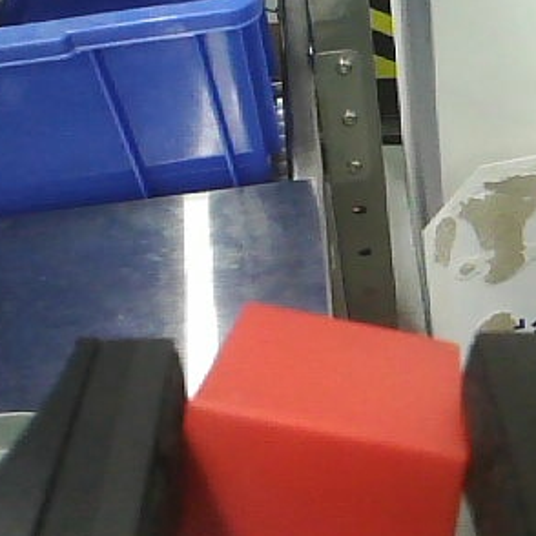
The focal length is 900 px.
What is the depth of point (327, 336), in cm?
10.9
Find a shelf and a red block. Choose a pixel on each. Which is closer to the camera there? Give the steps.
Shelf: at (319, 19), depth ≈ 73.9 cm
Red block: at (323, 458), depth ≈ 9.3 cm
Compare the depths: 9.3 < 73.9
Closer to the camera: red block
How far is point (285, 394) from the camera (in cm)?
9.6
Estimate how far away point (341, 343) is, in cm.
10.8
